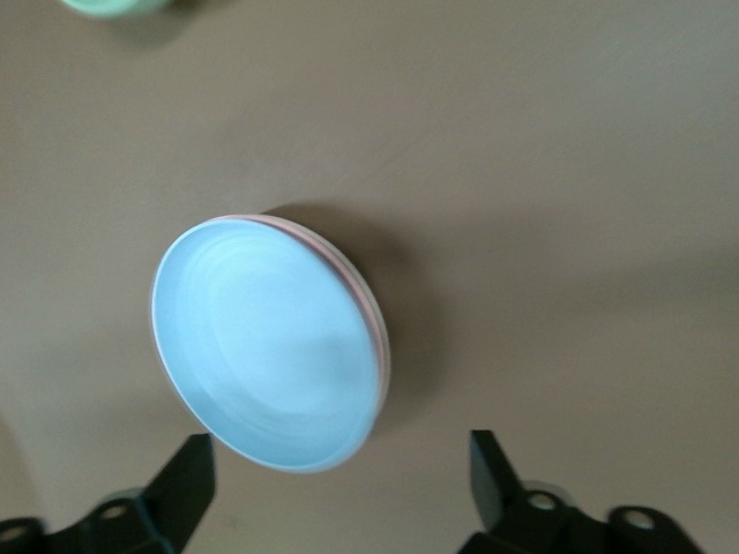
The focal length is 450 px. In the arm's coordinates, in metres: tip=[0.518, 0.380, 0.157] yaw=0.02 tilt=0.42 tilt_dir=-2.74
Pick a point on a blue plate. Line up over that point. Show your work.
Blue plate: pixel (270, 335)
Going straight down, the gripper lands at: (442, 309)
Error right in the image ≈ -0.122 m
Error up in the image ≈ -0.027 m
Image right, in the arm's axes = (cos(yaw), sin(yaw)) = (cos(0.02), sin(0.02)) = (1.000, 0.020)
Image up, in the arm's axes = (-sin(yaw), cos(yaw)) = (-0.020, 1.000)
Move = error right × image right + error up × image up = -0.122 × (1.000, 0.020) + (-0.027) × (-0.020, 1.000) = (-0.121, -0.029) m
Target = tip + move = (0.518, 0.380) + (-0.121, -0.029) = (0.397, 0.351) m
Distance to move = √((-0.121)² + (-0.029)²) = 0.124 m
Lined up already (within 0.02 m)? 0.124 ≥ 0.02, so no
